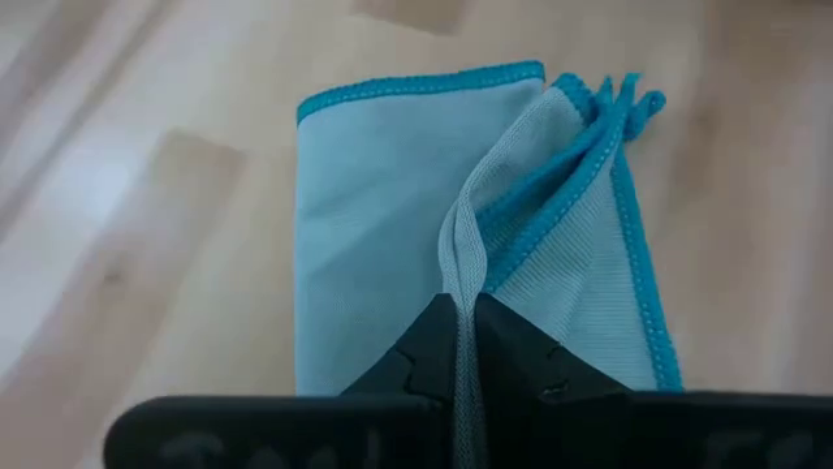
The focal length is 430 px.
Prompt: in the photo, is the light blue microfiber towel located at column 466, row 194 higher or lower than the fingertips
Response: Higher.

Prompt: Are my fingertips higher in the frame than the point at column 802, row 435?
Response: Yep.

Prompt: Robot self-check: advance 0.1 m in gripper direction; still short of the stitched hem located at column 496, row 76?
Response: Nope.

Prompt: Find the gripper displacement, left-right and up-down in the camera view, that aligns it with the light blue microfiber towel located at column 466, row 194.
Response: Right: 0.004 m, up: 0.022 m.

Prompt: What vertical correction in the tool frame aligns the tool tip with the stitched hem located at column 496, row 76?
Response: Up: 0.056 m.

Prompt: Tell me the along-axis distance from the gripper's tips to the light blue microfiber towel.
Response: 0.032 m.

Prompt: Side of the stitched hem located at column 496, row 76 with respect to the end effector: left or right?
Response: Right.

